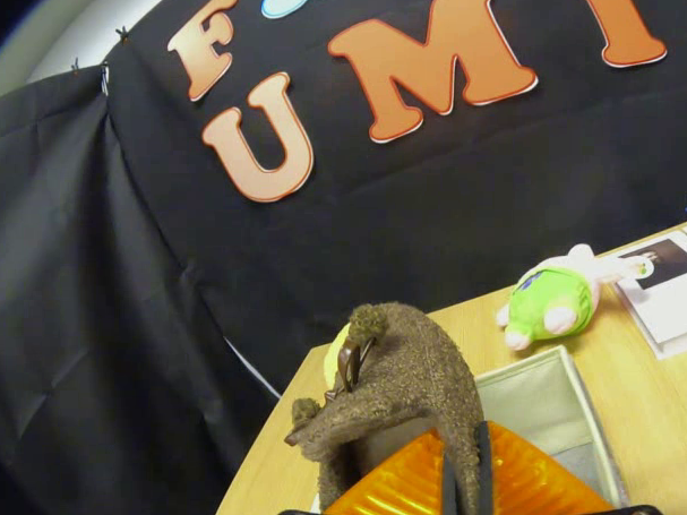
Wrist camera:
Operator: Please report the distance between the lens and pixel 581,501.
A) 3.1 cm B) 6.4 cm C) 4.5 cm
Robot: B
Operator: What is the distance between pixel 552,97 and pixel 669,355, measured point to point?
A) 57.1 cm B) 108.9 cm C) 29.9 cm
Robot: A
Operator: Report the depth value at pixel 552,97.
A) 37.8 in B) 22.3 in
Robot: B
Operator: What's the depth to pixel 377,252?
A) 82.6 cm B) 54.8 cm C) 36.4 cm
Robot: A
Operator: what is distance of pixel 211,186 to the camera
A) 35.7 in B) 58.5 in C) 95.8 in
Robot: A
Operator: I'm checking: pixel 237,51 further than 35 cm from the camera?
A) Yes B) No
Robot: A
